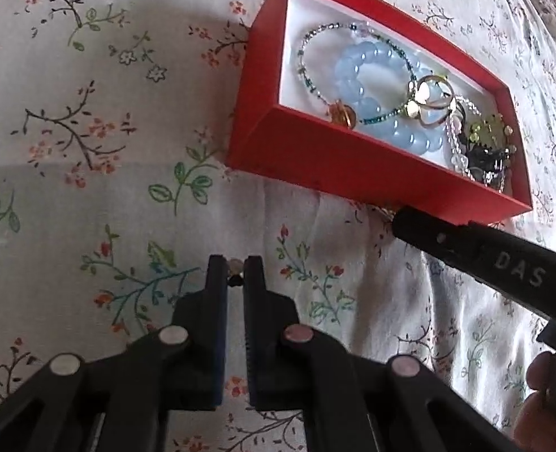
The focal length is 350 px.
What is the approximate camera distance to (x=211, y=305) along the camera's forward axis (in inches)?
3.73

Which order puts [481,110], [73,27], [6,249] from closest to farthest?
[6,249], [73,27], [481,110]

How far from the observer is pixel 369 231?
0.184m

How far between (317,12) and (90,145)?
0.127 metres

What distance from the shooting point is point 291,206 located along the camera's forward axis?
16.8 cm

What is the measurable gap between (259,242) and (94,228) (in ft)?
0.235

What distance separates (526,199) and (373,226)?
0.353 feet

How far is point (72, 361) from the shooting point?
6.7cm

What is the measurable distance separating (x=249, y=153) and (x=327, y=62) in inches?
2.28

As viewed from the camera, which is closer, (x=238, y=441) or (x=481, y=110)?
(x=238, y=441)

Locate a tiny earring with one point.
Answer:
(235, 263)

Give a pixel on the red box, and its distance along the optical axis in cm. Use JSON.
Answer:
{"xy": [367, 169], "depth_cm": 14.8}

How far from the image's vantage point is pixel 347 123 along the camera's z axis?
0.465 ft

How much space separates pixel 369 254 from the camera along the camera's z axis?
0.181 m

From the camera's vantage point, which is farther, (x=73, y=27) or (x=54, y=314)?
(x=73, y=27)

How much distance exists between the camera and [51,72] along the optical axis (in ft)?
0.427

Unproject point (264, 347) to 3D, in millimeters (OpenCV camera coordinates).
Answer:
(-3, 30, 82)

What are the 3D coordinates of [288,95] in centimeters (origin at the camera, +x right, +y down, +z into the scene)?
(0.5, -5.3, 13.7)

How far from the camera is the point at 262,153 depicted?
0.143 meters
